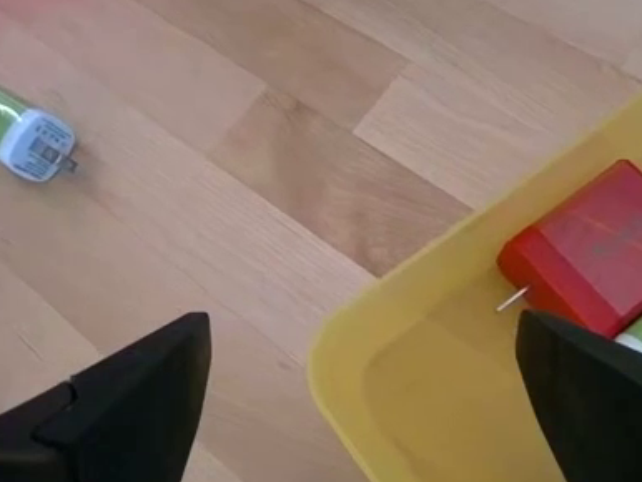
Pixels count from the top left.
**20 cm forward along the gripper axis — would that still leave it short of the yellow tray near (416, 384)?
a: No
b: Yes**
a: No

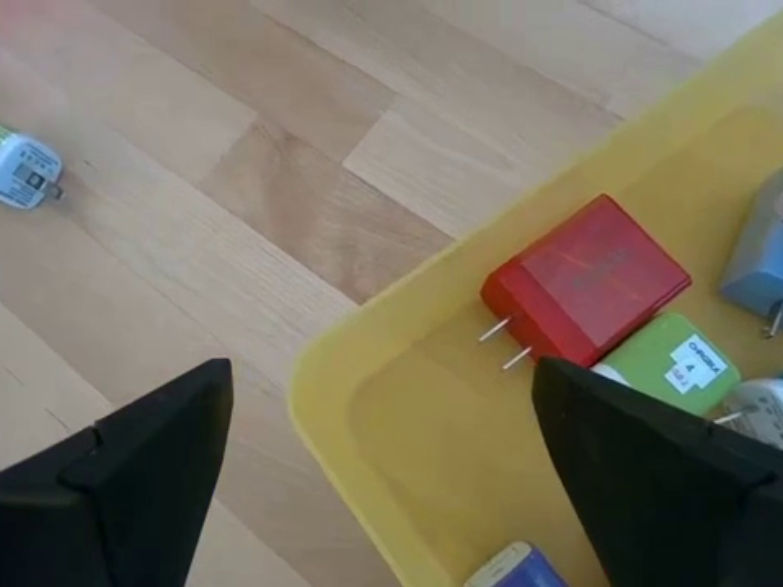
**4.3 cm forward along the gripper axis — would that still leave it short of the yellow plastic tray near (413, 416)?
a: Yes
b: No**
a: Yes

